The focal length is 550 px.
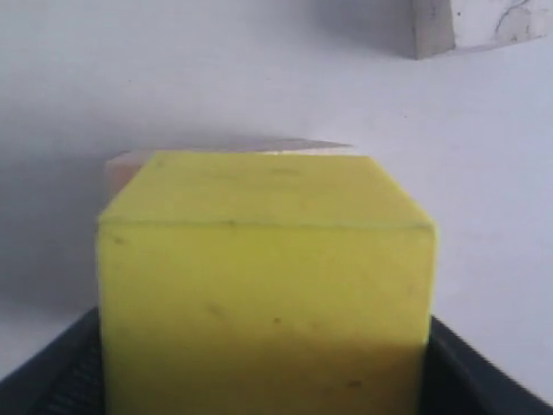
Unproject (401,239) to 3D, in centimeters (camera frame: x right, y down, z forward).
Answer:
(2.0, 0.5, 9.0)

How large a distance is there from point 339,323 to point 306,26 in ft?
0.61

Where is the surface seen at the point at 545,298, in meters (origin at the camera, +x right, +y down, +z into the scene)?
(0.134, 0.045, 0.285)

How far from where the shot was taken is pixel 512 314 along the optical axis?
28.3 centimetres

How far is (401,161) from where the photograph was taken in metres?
0.26

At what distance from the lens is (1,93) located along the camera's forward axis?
234mm

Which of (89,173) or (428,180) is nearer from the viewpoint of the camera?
(89,173)

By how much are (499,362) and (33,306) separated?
0.744ft

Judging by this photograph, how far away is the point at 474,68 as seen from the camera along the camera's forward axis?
263 millimetres

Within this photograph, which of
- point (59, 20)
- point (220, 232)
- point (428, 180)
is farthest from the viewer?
point (428, 180)

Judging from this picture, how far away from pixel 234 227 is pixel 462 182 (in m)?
0.21

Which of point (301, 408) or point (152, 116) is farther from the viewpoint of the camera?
point (152, 116)

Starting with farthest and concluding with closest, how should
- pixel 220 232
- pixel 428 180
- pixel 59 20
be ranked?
pixel 428 180 > pixel 59 20 > pixel 220 232

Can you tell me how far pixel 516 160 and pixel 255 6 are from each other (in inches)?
5.66

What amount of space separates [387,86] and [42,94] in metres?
0.15

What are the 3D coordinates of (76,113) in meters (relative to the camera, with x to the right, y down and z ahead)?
(-0.087, -0.041, 0.240)

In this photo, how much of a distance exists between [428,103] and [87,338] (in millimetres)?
207

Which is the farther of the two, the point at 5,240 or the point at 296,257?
the point at 5,240

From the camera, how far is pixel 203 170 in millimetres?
123

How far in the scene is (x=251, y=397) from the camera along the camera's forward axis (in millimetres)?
98

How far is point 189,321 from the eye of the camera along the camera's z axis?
3.67 inches

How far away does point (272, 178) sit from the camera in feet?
0.39

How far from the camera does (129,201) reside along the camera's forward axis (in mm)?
98
